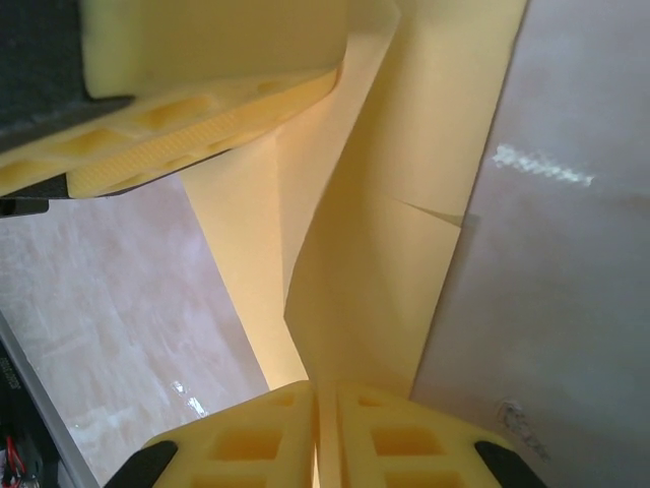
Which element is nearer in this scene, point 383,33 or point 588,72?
point 588,72

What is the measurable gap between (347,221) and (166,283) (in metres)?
0.09

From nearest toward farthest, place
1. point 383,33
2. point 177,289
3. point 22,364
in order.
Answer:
point 383,33
point 177,289
point 22,364

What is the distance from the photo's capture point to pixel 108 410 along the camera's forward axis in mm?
211

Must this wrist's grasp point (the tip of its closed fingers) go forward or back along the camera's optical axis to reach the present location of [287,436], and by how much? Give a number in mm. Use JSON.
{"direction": "back", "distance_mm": 28}

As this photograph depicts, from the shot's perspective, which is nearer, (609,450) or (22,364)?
(609,450)

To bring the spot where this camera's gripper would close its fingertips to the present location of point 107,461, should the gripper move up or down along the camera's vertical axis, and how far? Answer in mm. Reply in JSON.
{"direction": "down", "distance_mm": 84}

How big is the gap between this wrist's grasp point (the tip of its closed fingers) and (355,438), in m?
0.03

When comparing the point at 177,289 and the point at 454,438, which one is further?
the point at 177,289

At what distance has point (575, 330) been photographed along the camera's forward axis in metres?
0.07

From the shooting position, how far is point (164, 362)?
16.4 cm

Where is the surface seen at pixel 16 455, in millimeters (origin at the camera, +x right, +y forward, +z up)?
(-243, 312, -163)

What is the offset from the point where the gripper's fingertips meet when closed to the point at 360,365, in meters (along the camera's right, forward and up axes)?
(0.008, 0.005, 0.007)

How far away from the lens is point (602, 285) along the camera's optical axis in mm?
66

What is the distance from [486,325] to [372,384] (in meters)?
0.03

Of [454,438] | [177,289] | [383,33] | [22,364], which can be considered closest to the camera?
[454,438]

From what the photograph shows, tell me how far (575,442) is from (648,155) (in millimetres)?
50

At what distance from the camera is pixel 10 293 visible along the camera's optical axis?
12.29 inches

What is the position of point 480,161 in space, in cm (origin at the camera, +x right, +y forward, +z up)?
(3.0, 7.6, 1.7)

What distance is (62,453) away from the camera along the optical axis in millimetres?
280

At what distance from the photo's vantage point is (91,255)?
199 millimetres

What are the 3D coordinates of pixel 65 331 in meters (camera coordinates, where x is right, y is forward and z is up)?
(-0.157, 0.239, -0.050)

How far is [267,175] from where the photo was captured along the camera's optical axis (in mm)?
113

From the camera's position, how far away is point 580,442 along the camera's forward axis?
7.0 cm

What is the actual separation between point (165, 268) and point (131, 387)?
7.3 centimetres

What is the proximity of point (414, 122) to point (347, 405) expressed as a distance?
5.9 centimetres

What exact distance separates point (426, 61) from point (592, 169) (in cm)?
3.8
